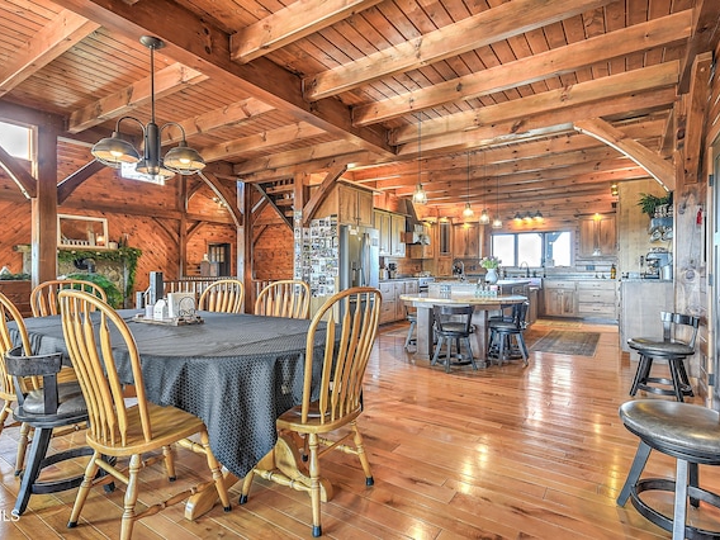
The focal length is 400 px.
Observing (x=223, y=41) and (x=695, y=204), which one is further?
(x=695, y=204)

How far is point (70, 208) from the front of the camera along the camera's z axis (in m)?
7.98

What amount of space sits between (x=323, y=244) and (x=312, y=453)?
5.02 m

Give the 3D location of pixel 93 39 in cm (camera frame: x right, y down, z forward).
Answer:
(-198, -171, 300)

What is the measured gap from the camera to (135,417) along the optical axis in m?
1.75

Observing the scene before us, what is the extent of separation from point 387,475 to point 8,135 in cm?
914

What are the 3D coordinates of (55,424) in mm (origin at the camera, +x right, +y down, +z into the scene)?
(-1340, 677, 1775)

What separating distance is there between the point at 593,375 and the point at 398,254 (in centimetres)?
517

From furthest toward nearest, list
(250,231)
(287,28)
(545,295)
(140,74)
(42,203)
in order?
1. (545,295)
2. (250,231)
3. (42,203)
4. (140,74)
5. (287,28)

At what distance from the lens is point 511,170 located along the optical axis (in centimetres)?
655

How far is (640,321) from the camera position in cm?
474

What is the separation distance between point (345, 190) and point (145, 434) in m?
5.49

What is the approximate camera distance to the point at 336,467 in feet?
7.30

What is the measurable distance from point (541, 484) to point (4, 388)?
2.85 m

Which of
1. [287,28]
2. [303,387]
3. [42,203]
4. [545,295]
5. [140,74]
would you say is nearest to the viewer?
[303,387]

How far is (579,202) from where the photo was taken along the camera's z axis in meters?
8.74

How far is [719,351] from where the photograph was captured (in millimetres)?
2723

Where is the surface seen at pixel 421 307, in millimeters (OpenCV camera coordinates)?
(725, 442, 4766)

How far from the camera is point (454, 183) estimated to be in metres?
7.94

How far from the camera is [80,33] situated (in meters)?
2.72

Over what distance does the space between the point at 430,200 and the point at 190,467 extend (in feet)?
26.8

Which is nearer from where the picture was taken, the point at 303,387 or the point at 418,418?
the point at 303,387
